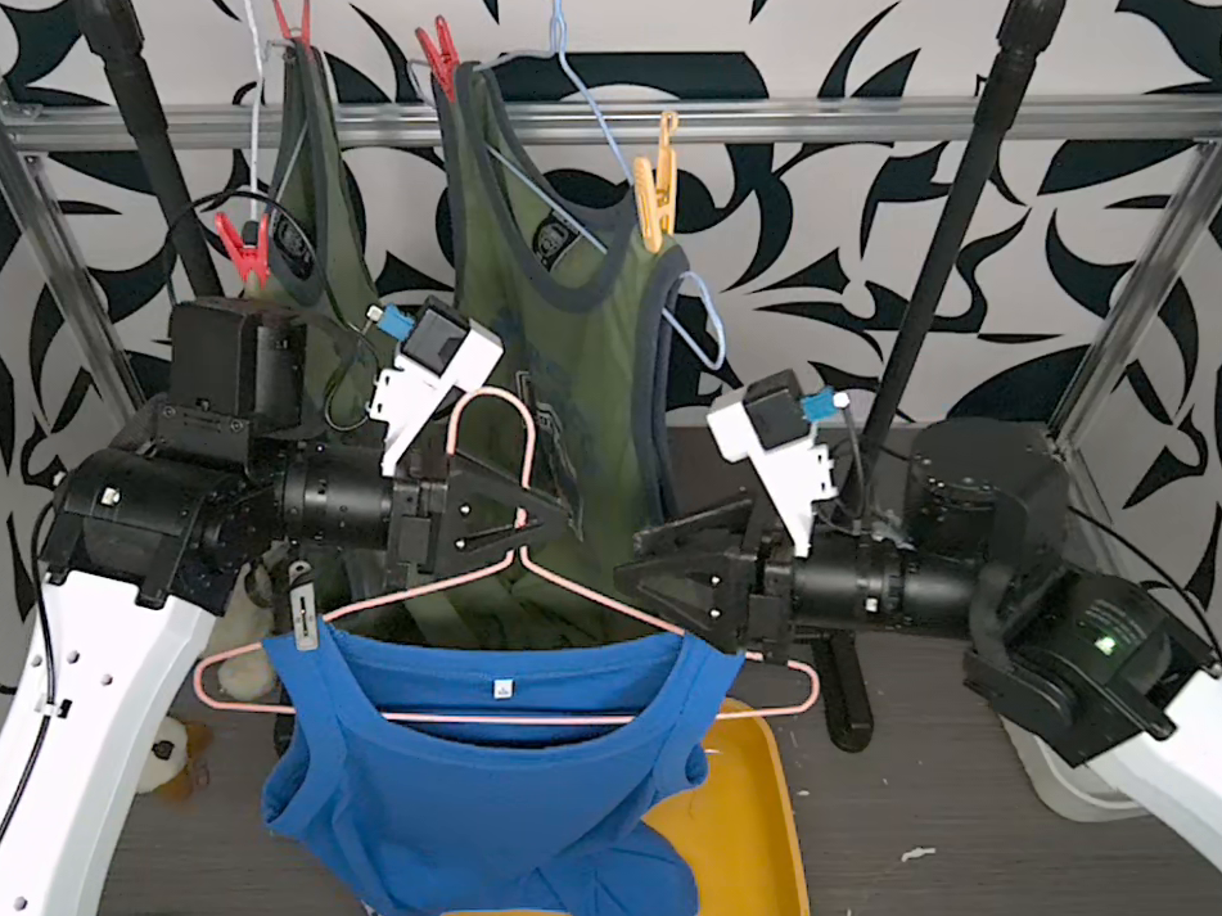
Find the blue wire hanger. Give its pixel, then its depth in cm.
(694, 311), 115.8 cm
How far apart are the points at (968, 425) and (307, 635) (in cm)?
38.7
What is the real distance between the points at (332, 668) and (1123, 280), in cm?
100.3
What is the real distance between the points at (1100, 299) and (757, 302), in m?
0.406
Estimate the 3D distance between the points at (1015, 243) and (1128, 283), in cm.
15.1
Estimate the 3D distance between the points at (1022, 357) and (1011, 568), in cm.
83.3
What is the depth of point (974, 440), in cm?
46.4
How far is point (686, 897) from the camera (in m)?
0.852
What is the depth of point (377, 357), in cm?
50.7
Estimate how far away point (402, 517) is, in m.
0.499
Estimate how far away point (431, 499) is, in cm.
50.4
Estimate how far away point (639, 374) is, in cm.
67.5
